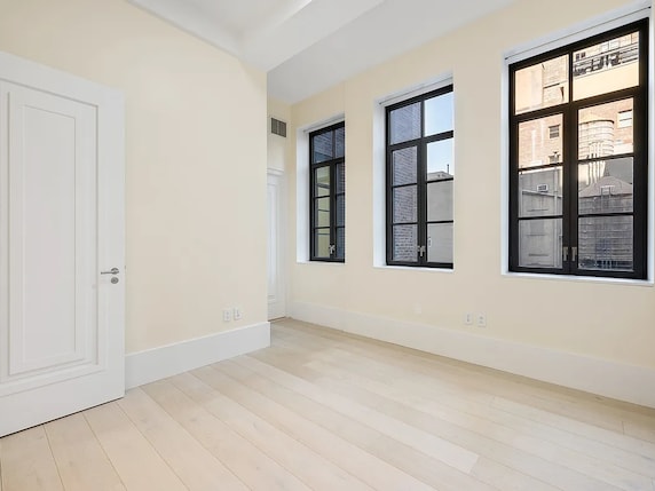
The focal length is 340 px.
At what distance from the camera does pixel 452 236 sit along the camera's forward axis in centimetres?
354

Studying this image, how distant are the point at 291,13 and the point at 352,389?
304 cm

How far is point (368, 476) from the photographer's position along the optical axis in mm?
1653

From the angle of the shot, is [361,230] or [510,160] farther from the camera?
[361,230]

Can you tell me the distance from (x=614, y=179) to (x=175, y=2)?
3.81 m

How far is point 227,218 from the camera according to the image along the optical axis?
11.2ft

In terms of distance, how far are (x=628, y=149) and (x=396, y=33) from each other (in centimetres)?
227

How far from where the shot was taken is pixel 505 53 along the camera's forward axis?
10.1 ft

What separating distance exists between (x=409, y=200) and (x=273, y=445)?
2.96 meters

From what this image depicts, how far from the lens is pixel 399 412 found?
2.28 m

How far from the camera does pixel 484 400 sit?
8.05ft

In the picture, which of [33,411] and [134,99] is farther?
[134,99]

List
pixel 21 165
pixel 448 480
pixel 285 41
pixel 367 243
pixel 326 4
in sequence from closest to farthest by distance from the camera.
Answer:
pixel 448 480, pixel 21 165, pixel 326 4, pixel 285 41, pixel 367 243

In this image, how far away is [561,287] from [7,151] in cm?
396

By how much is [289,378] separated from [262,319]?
3.27ft

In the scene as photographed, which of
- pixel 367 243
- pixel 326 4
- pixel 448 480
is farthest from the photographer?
pixel 367 243

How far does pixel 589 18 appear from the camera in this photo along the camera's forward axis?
2.61 meters

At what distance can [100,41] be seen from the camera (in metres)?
2.59

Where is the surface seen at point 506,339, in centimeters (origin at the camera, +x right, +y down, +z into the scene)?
(158, 83, 303)

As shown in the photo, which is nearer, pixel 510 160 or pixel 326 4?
pixel 326 4

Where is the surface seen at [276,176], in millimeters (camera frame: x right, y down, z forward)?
(-758, -1024, 5142)

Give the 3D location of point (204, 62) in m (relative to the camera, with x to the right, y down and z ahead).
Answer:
(-1.15, -1.71, 3.22)

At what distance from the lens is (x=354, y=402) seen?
2.43m
